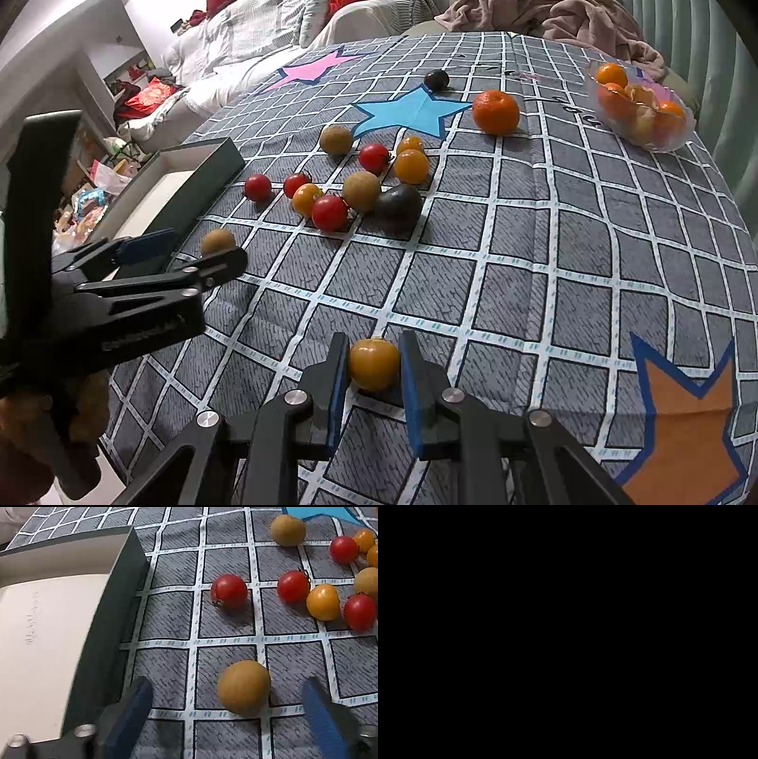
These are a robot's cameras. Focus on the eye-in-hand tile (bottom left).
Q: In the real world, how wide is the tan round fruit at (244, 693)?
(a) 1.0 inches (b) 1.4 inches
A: (a)
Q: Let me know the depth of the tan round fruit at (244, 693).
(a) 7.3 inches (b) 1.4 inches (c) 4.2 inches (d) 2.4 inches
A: (c)
